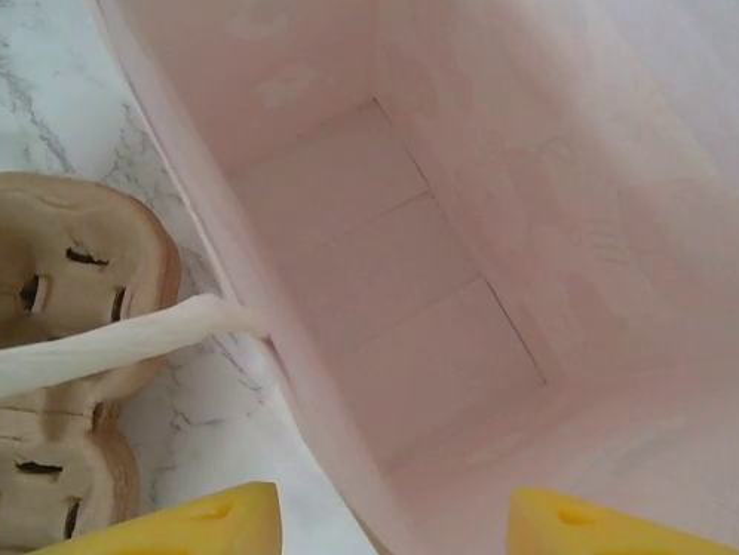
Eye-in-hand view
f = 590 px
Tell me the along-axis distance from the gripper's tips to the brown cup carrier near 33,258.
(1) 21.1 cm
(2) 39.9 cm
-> 1
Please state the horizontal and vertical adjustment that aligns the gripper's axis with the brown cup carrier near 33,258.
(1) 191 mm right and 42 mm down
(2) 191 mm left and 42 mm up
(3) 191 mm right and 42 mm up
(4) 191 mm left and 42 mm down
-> 4
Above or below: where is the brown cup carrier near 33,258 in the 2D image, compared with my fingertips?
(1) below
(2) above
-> 2
